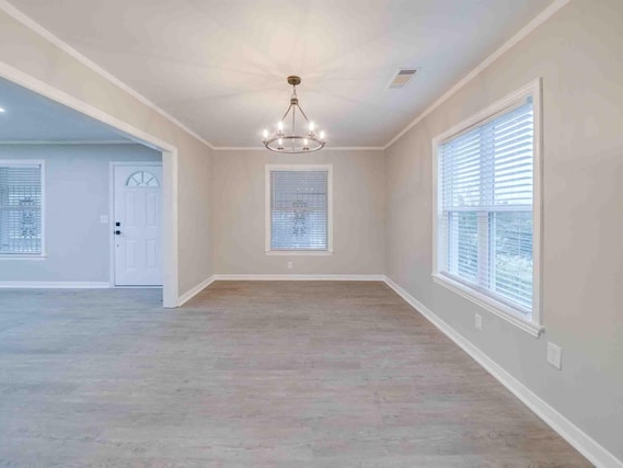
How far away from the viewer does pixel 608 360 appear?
1.60 metres

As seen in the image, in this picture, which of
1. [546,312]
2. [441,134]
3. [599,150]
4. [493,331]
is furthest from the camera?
[441,134]

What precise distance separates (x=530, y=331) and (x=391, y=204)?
12.1ft

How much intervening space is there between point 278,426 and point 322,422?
272mm

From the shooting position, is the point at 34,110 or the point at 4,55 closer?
the point at 4,55

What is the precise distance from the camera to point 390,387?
2323 millimetres

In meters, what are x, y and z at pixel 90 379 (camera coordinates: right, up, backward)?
(-1.74, -1.14, -2.39)

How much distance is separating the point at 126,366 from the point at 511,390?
3.04 metres

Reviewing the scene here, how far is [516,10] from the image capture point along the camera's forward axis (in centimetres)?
196

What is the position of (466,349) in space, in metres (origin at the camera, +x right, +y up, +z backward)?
(1.44, -1.07, -2.91)

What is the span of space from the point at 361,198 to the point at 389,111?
2327 mm

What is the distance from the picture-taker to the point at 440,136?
11.4ft

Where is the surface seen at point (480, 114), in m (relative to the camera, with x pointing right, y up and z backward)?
(1.44, 1.02, -2.67)

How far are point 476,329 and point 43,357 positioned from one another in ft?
12.8

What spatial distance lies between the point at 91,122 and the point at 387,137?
13.5ft

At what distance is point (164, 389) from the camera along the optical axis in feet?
7.45

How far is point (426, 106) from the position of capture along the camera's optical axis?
146 inches

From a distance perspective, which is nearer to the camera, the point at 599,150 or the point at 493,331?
the point at 599,150

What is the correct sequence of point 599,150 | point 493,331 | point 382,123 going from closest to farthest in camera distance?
point 599,150, point 493,331, point 382,123

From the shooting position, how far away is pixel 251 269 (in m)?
6.03

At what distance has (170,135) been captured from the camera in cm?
410

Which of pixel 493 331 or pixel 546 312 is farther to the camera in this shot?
pixel 493 331

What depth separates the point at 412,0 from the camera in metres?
1.86
